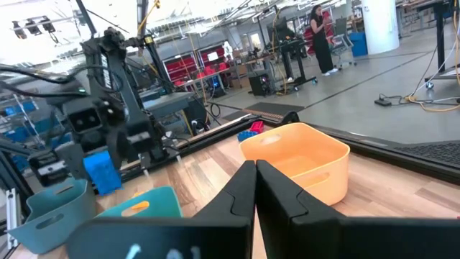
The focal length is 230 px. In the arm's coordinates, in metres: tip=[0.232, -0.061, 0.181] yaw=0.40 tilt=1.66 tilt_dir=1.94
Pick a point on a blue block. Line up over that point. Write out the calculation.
Blue block: pixel (98, 164)
Spot straight below the gripper: below the image
Error right in the image ≈ -0.219 m
Error up in the image ≈ 0.201 m
Image right, in the arm's axes = (cos(yaw), sin(yaw)) = (cos(0.40), sin(0.40)) = (0.921, 0.389)
Image up, in the arm's axes = (-sin(yaw), cos(yaw)) = (-0.389, 0.921)
Move = error right × image right + error up × image up = -0.219 × (0.921, 0.389) + 0.201 × (-0.389, 0.921) = (-0.280, 0.100) m
New position = tip + move = (0.232, -0.061) + (-0.280, 0.100) = (-0.048, 0.039) m
Distance to move = √((-0.280)² + 0.100²) = 0.297 m
Already lined up (within 0.02 m)? 0.297 ≥ 0.02, so no
